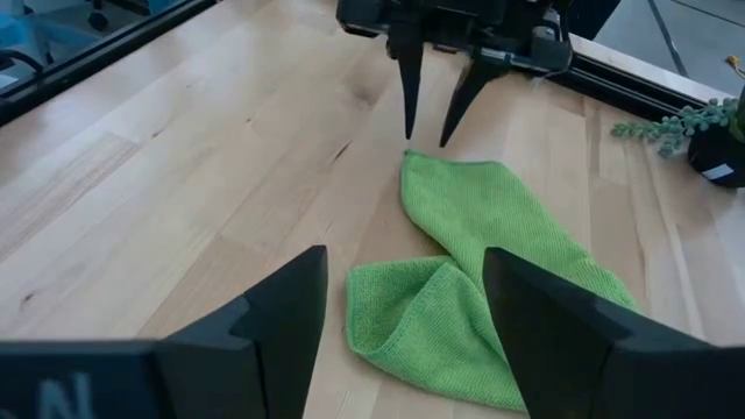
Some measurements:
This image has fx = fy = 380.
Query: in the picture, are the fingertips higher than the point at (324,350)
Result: yes
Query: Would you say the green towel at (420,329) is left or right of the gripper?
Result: right
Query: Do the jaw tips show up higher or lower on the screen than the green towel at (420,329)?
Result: higher
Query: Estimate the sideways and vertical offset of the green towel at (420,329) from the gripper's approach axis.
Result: right 1.9 cm and down 9.2 cm
